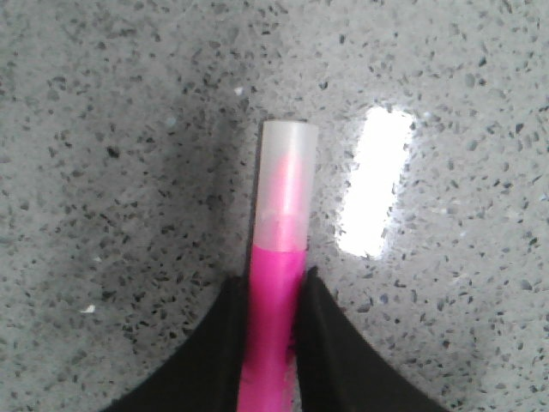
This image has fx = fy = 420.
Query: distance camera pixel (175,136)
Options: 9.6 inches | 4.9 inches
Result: 4.9 inches
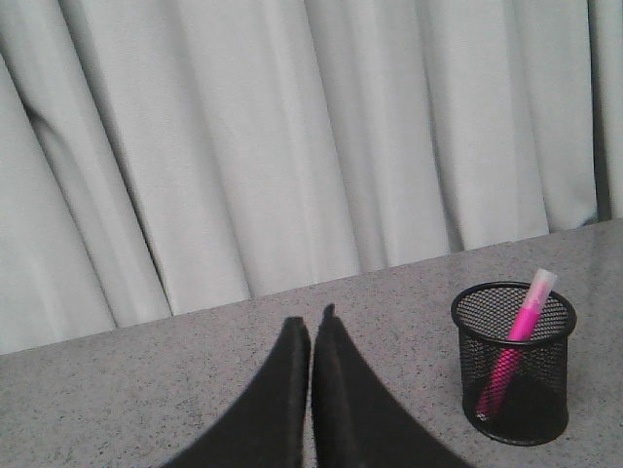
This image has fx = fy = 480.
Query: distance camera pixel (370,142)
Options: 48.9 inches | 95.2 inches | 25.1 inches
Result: 25.1 inches
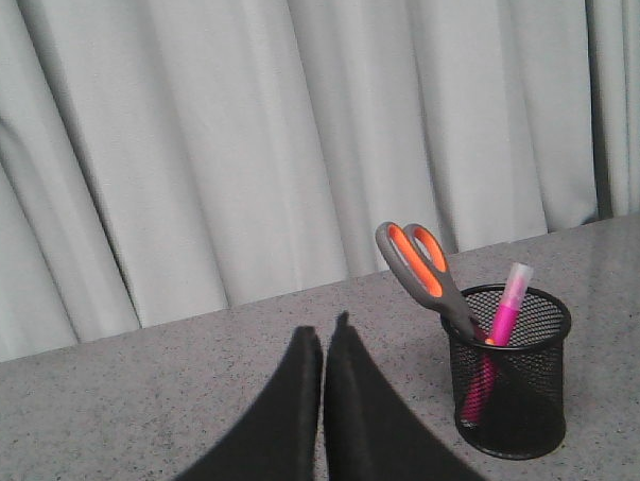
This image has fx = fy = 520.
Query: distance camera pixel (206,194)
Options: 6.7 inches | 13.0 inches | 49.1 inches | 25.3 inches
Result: 25.3 inches
